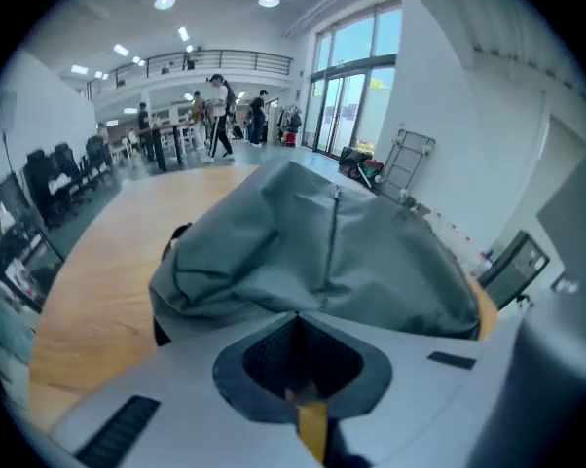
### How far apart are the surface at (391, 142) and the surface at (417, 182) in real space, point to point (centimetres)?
83.5

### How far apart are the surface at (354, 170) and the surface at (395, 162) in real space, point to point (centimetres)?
73.5

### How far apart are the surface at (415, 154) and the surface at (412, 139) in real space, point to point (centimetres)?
25.3

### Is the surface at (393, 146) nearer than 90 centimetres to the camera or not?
No

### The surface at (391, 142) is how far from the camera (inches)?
79.2

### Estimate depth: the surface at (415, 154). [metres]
1.717

